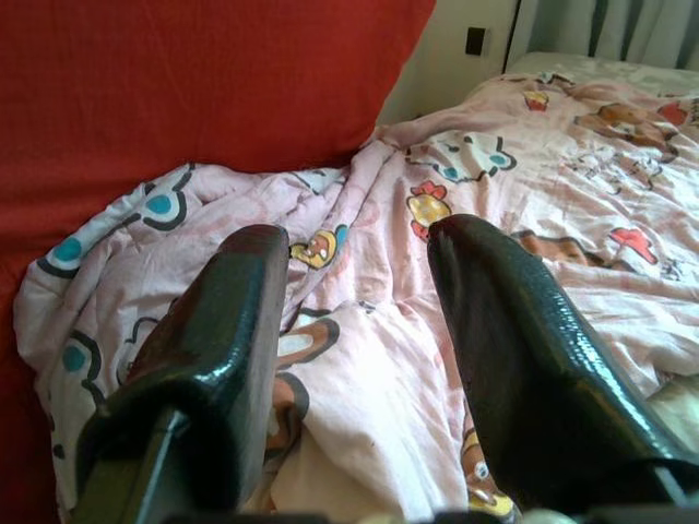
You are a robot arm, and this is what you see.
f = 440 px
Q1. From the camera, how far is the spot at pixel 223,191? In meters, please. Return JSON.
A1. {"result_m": 0.525}

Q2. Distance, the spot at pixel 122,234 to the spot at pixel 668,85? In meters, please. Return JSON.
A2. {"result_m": 1.237}

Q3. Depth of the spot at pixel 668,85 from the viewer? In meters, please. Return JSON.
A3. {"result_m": 1.038}

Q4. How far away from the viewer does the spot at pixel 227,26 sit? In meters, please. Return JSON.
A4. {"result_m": 0.412}

